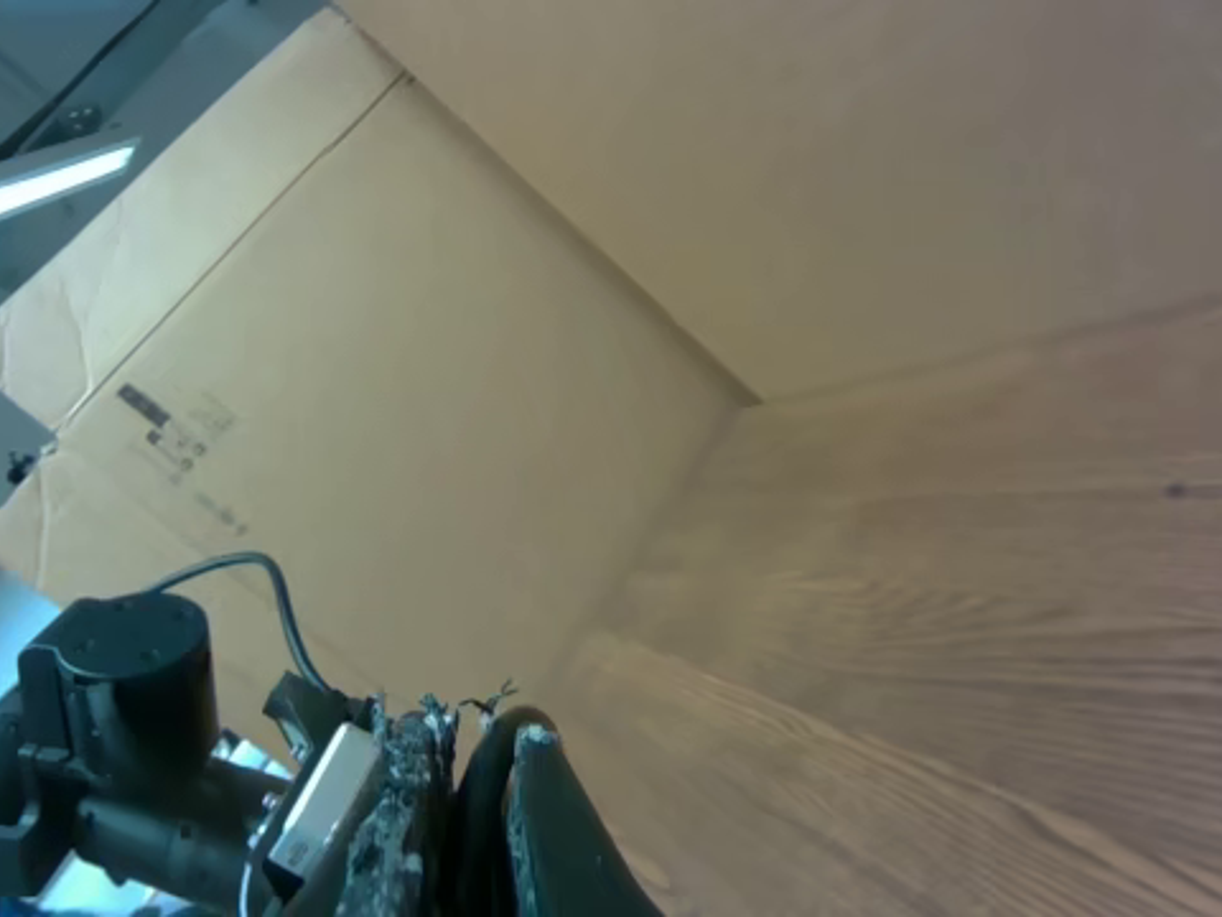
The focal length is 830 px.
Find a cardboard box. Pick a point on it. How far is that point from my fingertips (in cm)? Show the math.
Where the fingertips would meet: at (498, 757), depth ~ 9.5 cm
Cardboard box: at (350, 378), depth ~ 108.8 cm
Ahead = object depth - fingertip depth = 108.8 - 9.5 = 99.3 cm
Right of the fingertips ~ -19.7 cm
Down from the fingertips ~ -13.4 cm
Total distance = sqrt(ahead**2 + right**2 + down**2) = sqrt(99.3**2 + (-19.7)**2 + (-13.4)**2) = 102.1 cm
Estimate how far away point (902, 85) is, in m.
0.59
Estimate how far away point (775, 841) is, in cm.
56.9
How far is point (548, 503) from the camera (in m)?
1.13
